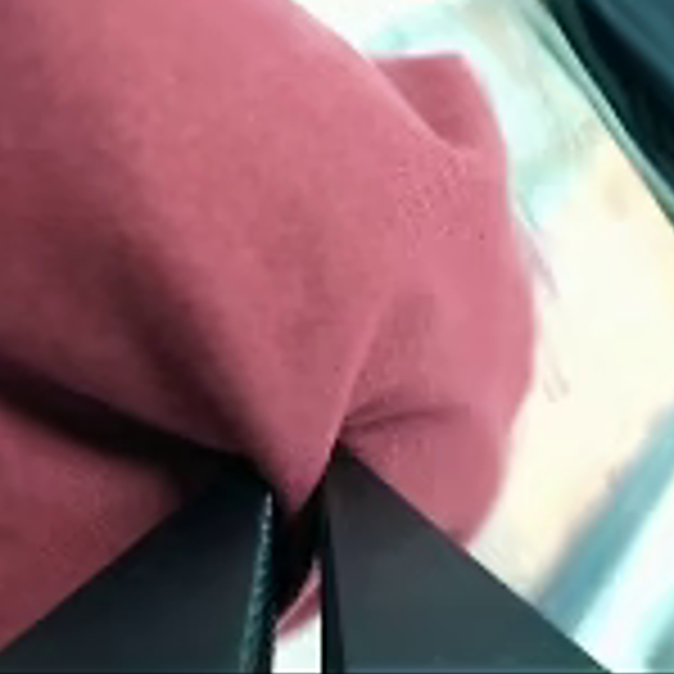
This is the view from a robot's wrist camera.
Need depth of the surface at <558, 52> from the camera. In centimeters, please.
74.7 cm

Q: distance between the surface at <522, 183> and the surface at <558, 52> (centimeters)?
10.7 cm

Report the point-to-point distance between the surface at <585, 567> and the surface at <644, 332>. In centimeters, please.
17.3 cm

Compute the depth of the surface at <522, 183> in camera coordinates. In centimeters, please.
71.0 cm

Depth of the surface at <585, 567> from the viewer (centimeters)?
67.0 cm

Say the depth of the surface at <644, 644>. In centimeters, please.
67.8 cm

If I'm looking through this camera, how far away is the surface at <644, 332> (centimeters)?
74.8 cm

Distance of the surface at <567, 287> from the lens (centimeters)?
71.6 cm

